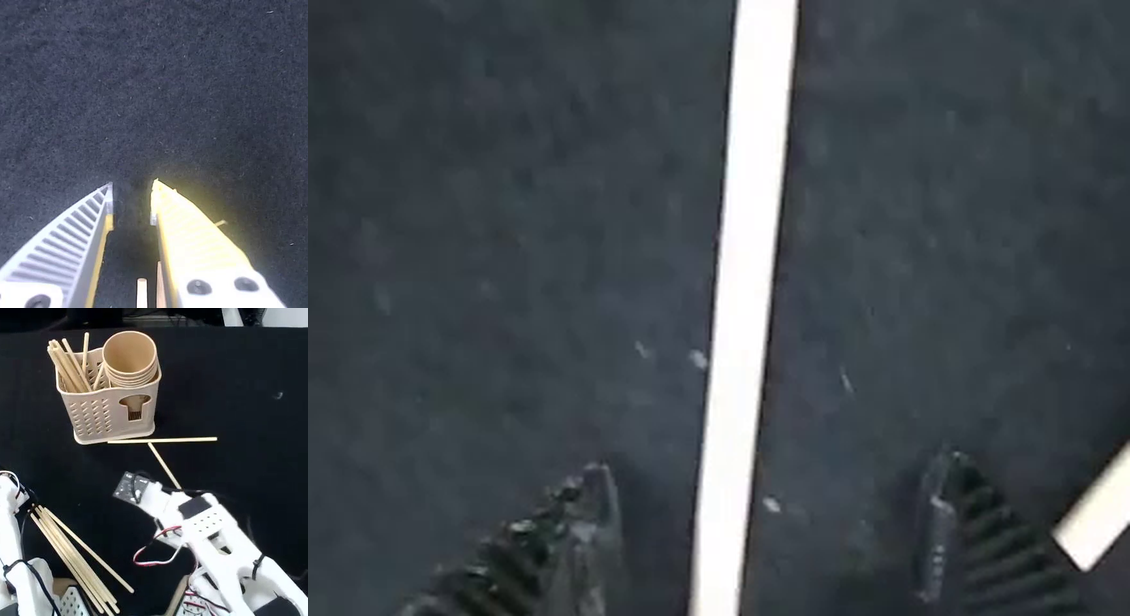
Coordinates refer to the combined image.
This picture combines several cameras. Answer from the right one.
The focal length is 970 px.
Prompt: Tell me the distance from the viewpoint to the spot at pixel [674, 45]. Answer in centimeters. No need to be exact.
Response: About 11 centimeters.

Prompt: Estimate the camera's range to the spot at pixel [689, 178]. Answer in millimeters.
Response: Maybe 116 millimeters.

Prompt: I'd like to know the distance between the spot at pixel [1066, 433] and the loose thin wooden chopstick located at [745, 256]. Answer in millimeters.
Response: 50 millimeters

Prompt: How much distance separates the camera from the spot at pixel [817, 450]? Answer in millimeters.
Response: Approximately 127 millimeters.

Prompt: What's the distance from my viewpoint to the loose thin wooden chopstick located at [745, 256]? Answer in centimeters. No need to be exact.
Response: About 12 centimeters.

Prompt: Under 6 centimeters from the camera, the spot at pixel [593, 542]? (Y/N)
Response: N

